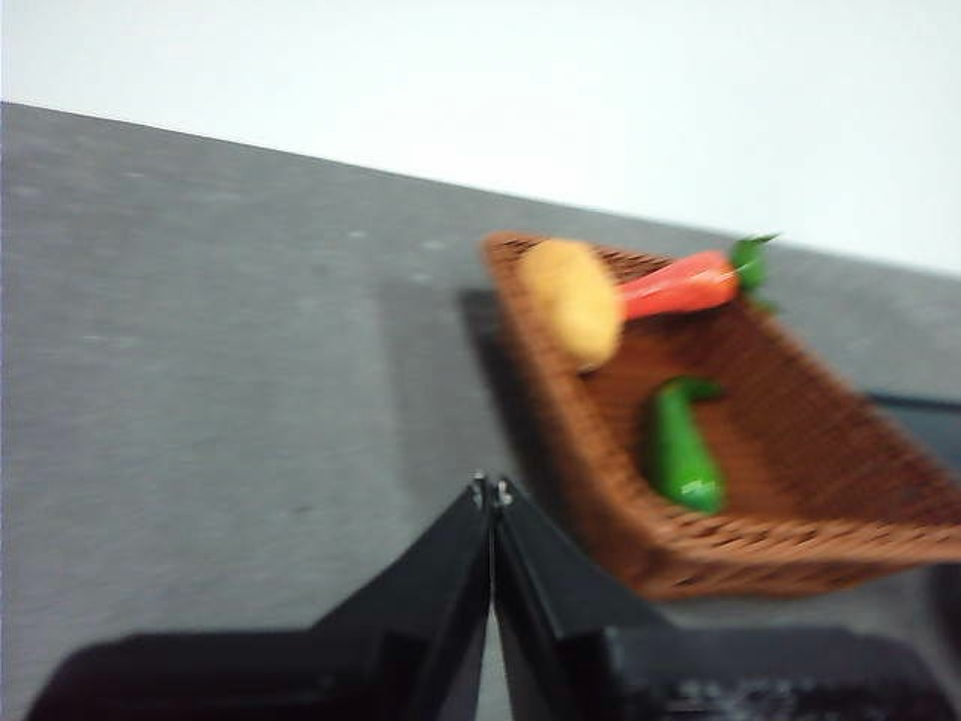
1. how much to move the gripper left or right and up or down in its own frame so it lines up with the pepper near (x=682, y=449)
9.3cm to the right and 8.5cm down
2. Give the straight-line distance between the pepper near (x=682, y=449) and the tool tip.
22.2cm
